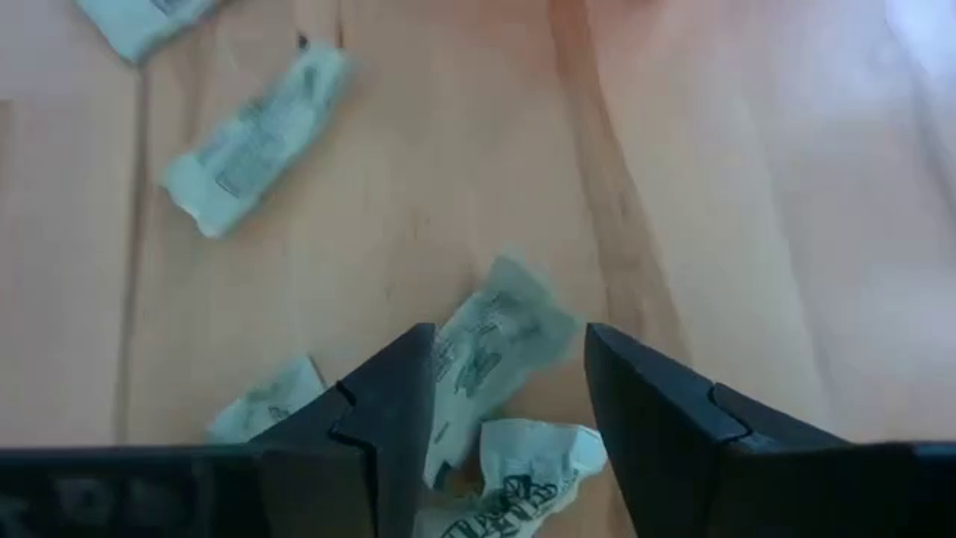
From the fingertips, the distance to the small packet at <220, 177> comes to 0.087 meters.
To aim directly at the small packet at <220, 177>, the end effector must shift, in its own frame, up.
